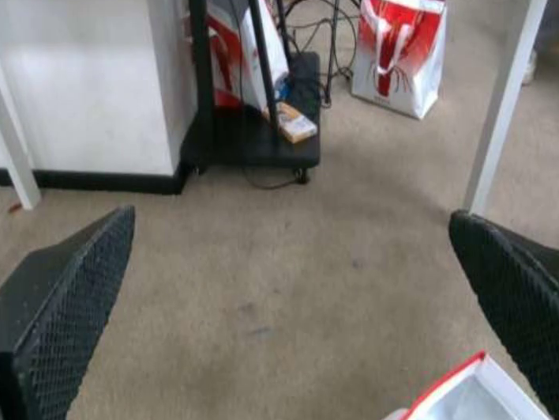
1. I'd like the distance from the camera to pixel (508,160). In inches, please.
48.6 inches
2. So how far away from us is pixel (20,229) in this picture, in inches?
39.9 inches
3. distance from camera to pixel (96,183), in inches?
43.8 inches
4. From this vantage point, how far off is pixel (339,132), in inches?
53.3 inches
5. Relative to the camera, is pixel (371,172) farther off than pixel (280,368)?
yes
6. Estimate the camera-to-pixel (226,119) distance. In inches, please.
48.9 inches
